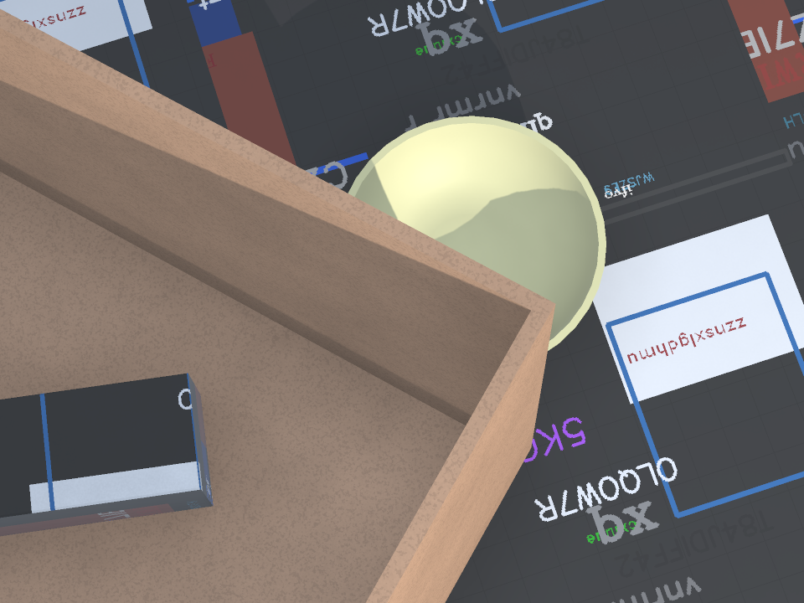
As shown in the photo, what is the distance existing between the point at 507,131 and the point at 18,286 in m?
0.21

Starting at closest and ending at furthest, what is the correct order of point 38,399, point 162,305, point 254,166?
point 254,166 → point 38,399 → point 162,305

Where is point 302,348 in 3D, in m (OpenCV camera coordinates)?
(-0.040, 0.019, 0.815)

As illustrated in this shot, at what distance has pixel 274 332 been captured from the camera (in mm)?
817

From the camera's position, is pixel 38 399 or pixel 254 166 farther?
pixel 38 399

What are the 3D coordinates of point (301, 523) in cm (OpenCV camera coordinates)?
(-4.0, 8.8, 79.6)

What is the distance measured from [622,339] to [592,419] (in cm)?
3.5

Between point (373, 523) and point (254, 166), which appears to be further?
point (373, 523)

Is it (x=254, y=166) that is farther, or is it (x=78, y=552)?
(x=78, y=552)

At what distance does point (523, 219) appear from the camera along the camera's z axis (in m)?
0.82

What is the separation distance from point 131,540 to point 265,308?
0.11 meters

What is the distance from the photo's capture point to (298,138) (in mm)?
842

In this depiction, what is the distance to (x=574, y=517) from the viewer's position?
0.80 metres

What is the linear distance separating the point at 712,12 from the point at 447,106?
0.393 ft

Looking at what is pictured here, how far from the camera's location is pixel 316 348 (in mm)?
815

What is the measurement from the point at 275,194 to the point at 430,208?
0.677 ft

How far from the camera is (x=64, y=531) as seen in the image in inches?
31.41

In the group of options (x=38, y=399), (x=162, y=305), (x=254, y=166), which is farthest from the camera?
(x=162, y=305)

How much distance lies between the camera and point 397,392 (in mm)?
809

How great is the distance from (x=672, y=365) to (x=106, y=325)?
0.23m

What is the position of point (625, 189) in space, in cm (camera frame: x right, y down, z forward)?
(9.2, -4.6, 83.2)

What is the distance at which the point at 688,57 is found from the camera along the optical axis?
846 millimetres

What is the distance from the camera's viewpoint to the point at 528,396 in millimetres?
669
